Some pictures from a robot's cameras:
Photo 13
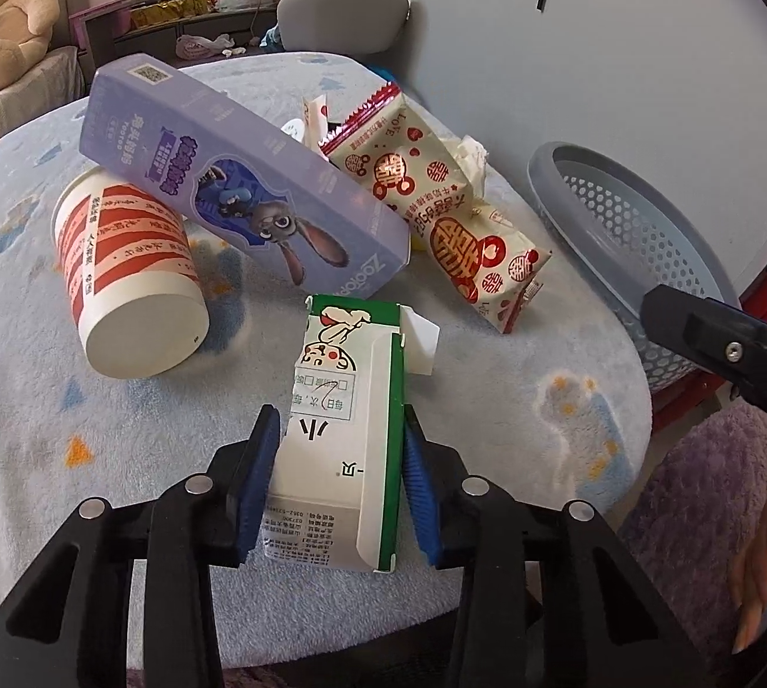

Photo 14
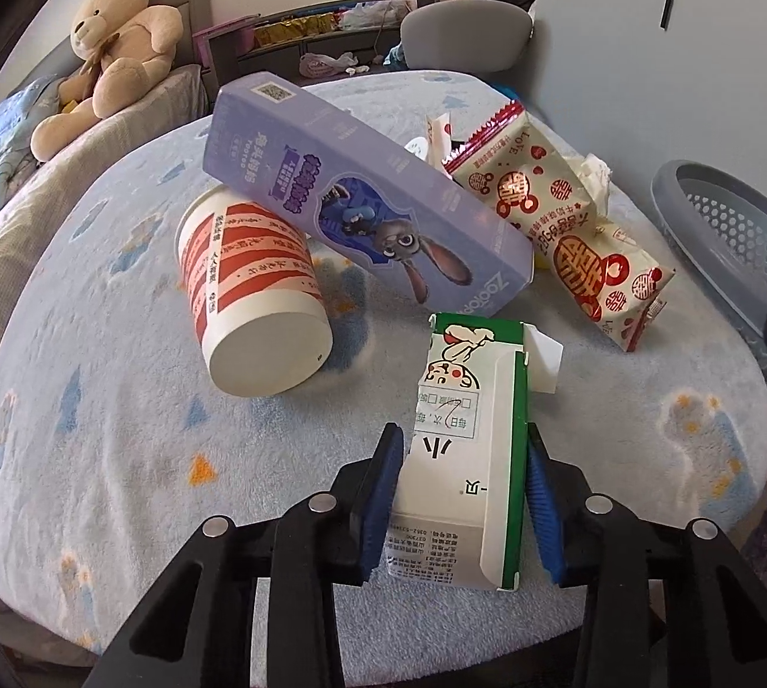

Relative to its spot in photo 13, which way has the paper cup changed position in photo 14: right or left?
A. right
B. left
A. right

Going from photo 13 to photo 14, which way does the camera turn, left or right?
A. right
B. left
B. left

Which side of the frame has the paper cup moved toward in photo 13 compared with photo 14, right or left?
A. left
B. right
A. left

